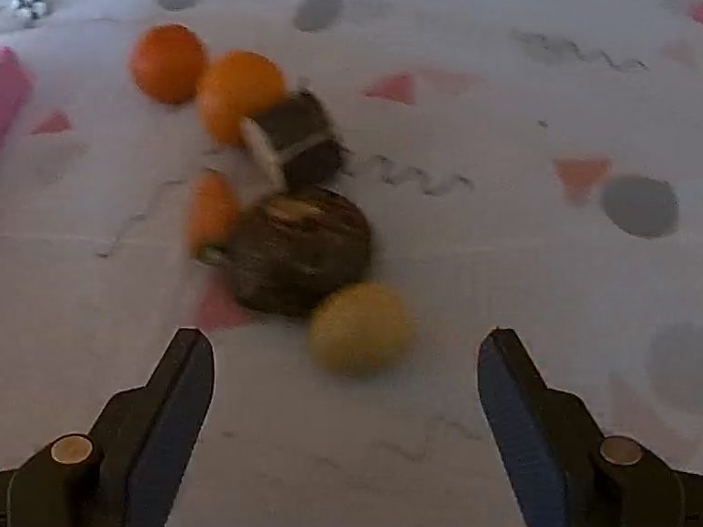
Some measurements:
the yellow fruit located at (358, 327) span across = 2.9 cm.
